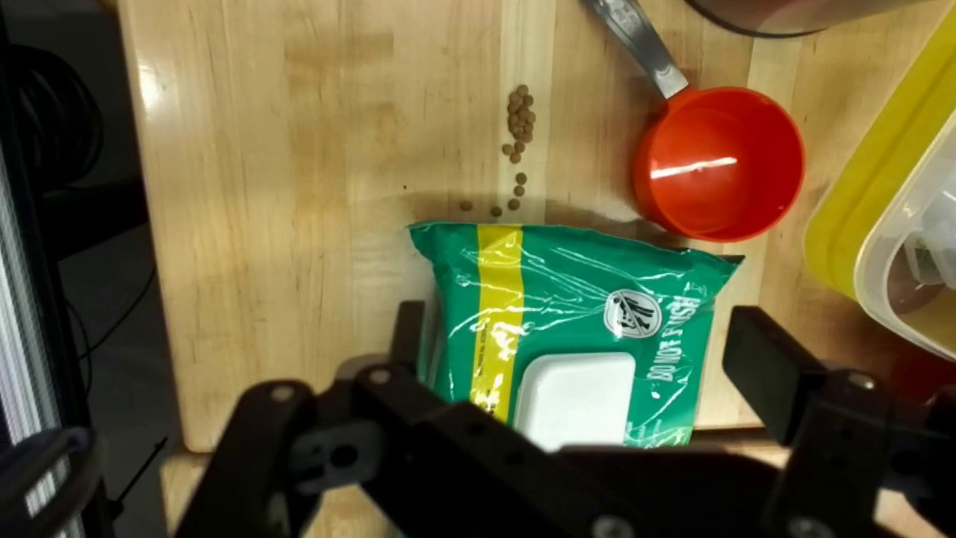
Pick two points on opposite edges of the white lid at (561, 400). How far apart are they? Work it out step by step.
Real span ≈ 6.1 cm
Endpoints: (516, 402), (630, 399)
Span in the image = √((630 − 516)² + (402 − 399)²) = 114 px
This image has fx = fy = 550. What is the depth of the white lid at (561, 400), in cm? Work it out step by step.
Distance from the camera = focal length × real span / span in the image = 550 × 6.1 / 114 = 29.4 cm
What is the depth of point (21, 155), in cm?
45.2
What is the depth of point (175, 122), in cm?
27.0
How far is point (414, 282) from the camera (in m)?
0.304
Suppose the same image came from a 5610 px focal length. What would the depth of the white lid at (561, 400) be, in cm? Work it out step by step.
Distance from the camera = focal length × real span / span in the image = 5610 × 6.1 / 114 = 300.2 cm
